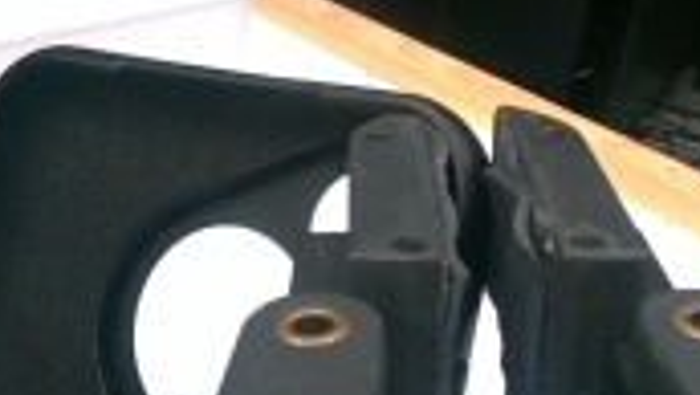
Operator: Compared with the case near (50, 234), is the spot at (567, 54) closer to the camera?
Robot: no
